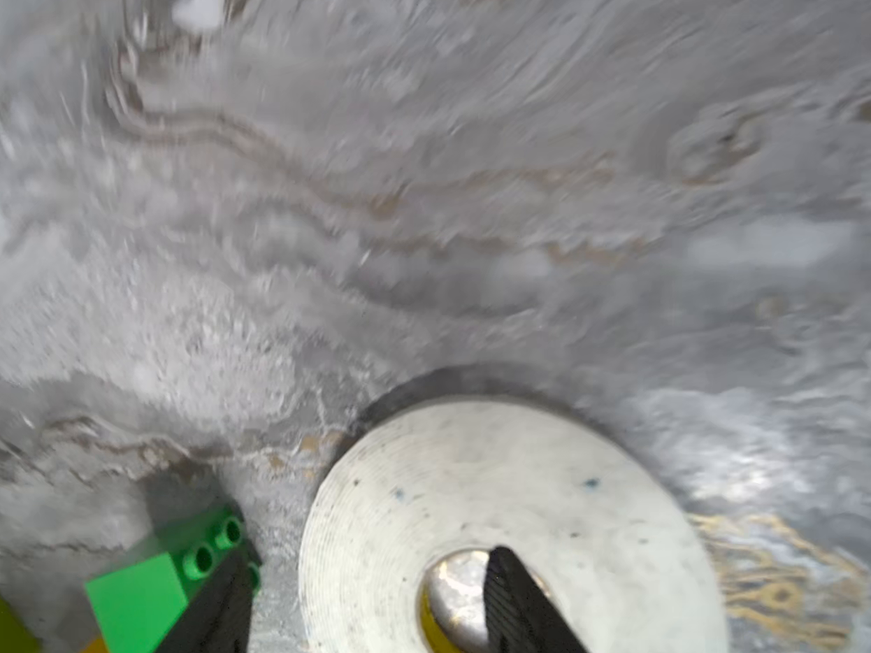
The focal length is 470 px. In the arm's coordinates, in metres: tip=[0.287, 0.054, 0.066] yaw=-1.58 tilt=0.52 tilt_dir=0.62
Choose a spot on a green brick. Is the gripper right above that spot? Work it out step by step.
Green brick: pixel (150, 590)
Spot straight below the gripper: (424, 487)
Gap right in the image ~ -0.082 m
Gap up in the image ~ -0.034 m
Image right, in the arm's axes = (cos(yaw), sin(yaw)) = (cos(-1.58), sin(-1.58)) = (-0.009, -1.000)
Image up, in the arm's axes = (-sin(yaw), cos(yaw)) = (1.000, -0.009)
Move = gap right * image right + gap up * image up = -0.082 * (-0.009, -1.000) + (-0.034) * (1.000, -0.009) = (-0.033, 0.082) m
Target = tip + move = (0.287, 0.054) + (-0.033, 0.082) = (0.254, 0.136) m
Distance to move = sqrt((-0.033)**2 + 0.082**2) = 0.088 m
Lined up (within 0.02 m)? 0.088 >= 0.02, so no
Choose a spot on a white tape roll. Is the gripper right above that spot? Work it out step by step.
White tape roll: pixel (518, 481)
Spot straight below the gripper: (424, 487)
Gap right in the image ~ 0.027 m
Gap up in the image ~ 0.005 m
Image right, in the arm's axes = (cos(yaw), sin(yaw)) = (cos(-1.58), sin(-1.58)) = (-0.009, -1.000)
Image up, in the arm's axes = (-sin(yaw), cos(yaw)) = (1.000, -0.009)
Move = gap right * image right + gap up * image up = 0.027 * (-0.009, -1.000) + 0.005 * (1.000, -0.009) = (0.005, -0.027) m
Target = tip + move = (0.287, 0.054) + (0.005, -0.027) = (0.292, 0.027) m
Distance to move = sqrt(0.005**2 + (-0.027)**2) = 0.027 m
Lined up (within 0.02 m)? 0.027 >= 0.02, so no
